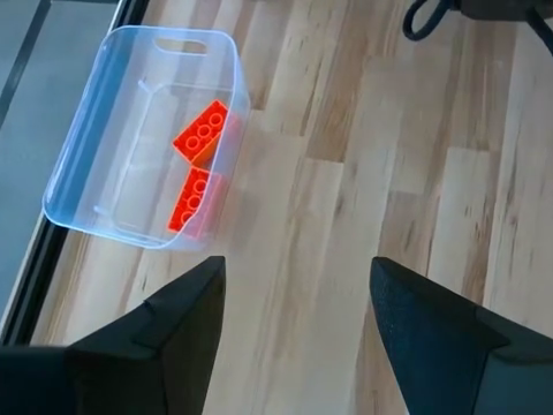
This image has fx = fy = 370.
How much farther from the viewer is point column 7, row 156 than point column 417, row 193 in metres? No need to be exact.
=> Taking point column 417, row 193 as the reference, point column 7, row 156 is farther away by 1.20 m.
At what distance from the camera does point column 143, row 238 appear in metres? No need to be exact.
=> In camera coordinates, point column 143, row 238 has a depth of 0.37 m.
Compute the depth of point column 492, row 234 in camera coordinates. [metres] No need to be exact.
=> Relative to the camera, point column 492, row 234 sits at a depth of 0.31 m.
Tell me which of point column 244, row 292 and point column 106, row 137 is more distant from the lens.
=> Of point column 244, row 292 and point column 106, row 137, the one with the larger depth is point column 106, row 137.
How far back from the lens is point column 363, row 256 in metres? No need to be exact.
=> The image puts point column 363, row 256 at a depth of 0.32 m.
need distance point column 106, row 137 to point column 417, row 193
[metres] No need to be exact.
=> The segment joining point column 106, row 137 and point column 417, row 193 has a length of 0.33 m.
